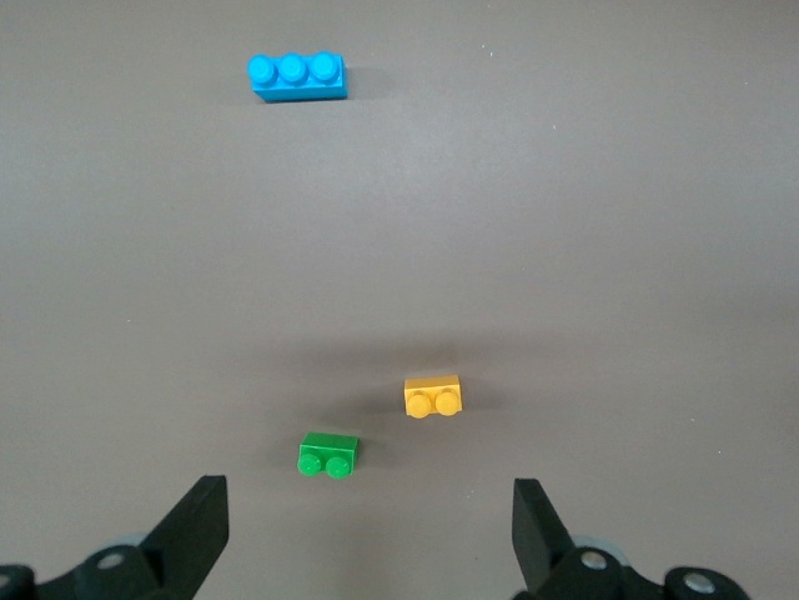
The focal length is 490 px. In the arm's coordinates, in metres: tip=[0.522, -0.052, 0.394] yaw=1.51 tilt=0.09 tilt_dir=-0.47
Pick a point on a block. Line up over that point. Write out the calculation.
Block: at (292, 78)
Going straight down, the gripper lands at: (407, 299)
Gap right in the picture ≈ -0.107 m
Gap up in the picture ≈ 0.229 m
Picture right, in the arm's axes = (cos(yaw), sin(yaw)) = (cos(1.51), sin(1.51)) = (0.061, 0.998)
Picture up, in the arm's axes = (-sin(yaw), cos(yaw)) = (-0.998, 0.061)
Move = gap right × picture right + gap up × picture up = -0.107 × (0.061, 0.998) + 0.229 × (-0.998, 0.061) = (-0.235, -0.093) m
Goal = tip + move = (0.522, -0.052) + (-0.235, -0.093) = (0.287, -0.145) m
Distance to move = √((-0.235)² + (-0.093)²) = 0.253 m
Lined up before the move (within 0.02 m)? 0.253 ≥ 0.02, so no
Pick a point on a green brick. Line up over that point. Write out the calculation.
Green brick: at (328, 453)
Going straight down, the gripper lands at: (407, 299)
Gap right in the picture ≈ -0.086 m
Gap up in the picture ≈ -0.161 m
Picture right, in the arm's axes = (cos(yaw), sin(yaw)) = (cos(1.51), sin(1.51)) = (0.061, 0.998)
Picture up, in the arm's axes = (-sin(yaw), cos(yaw)) = (-0.998, 0.061)
Move = gap right × picture right + gap up × picture up = -0.086 × (0.061, 0.998) + (-0.161) × (-0.998, 0.061) = (0.155, -0.096) m
Goal = tip + move = (0.522, -0.052) + (0.155, -0.096) = (0.677, -0.148) m
Distance to move = √(0.155² + (-0.096)²) = 0.182 m
Lined up before the move (within 0.02 m)? 0.182 ≥ 0.02, so no
